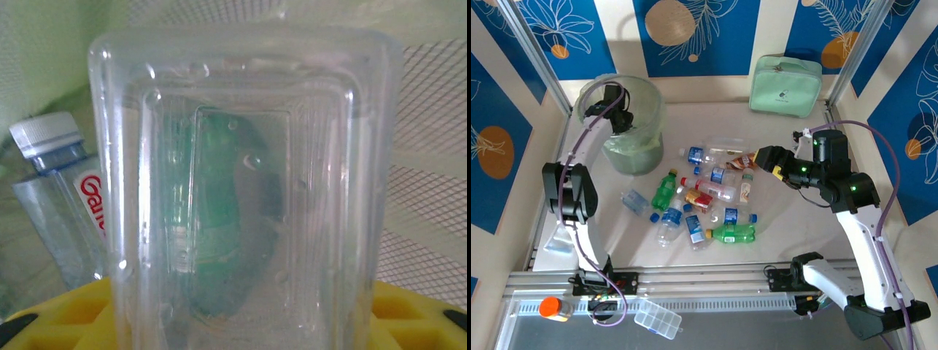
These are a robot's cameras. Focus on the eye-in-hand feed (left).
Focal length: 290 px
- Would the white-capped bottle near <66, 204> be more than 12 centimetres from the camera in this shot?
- Yes
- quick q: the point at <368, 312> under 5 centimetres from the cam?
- No
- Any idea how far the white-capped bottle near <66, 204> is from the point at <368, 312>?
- 15.7 centimetres
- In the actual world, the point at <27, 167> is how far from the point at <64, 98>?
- 5.1 centimetres
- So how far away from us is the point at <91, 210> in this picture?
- 16.3 centimetres
